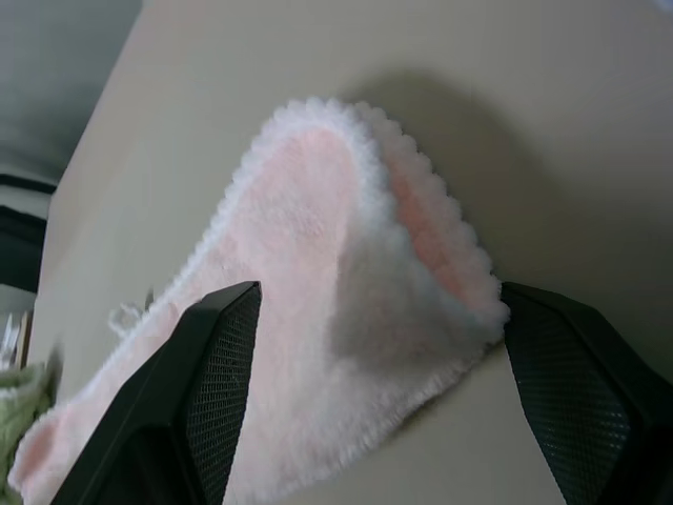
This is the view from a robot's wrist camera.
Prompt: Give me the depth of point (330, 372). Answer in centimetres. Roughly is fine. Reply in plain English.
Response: 11 centimetres from the camera.

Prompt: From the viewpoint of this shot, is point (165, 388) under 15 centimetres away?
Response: yes

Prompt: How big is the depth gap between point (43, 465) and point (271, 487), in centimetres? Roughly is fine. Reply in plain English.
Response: 16 centimetres, approximately.

